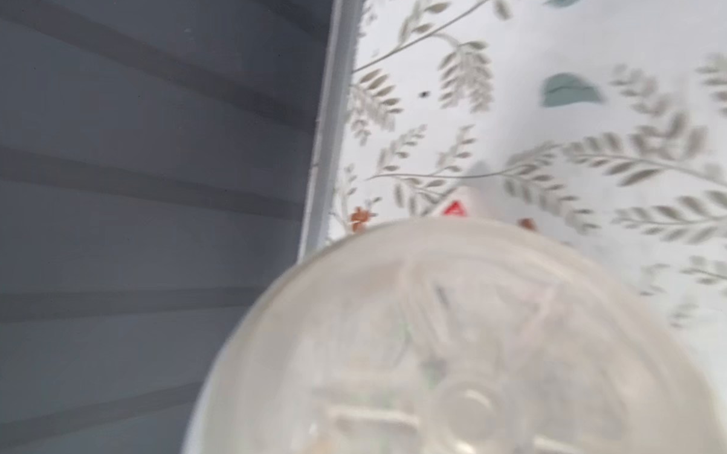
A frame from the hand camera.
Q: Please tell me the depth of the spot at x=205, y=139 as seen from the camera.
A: 24.8cm
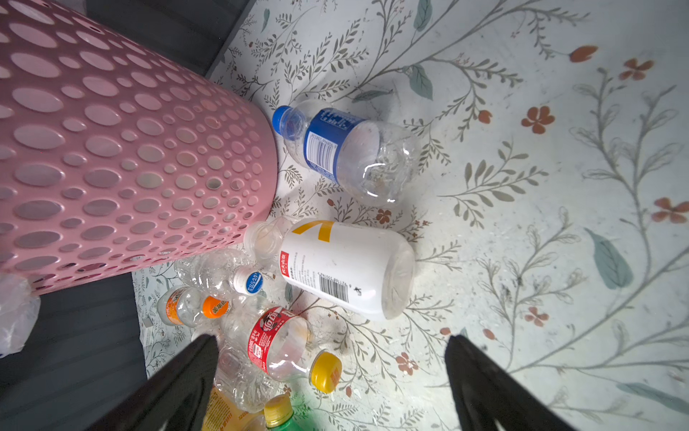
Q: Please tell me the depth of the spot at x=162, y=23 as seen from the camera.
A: 35.9cm
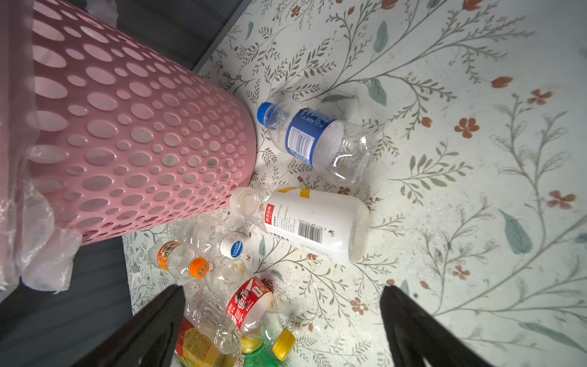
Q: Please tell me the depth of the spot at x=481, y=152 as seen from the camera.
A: 18.0cm
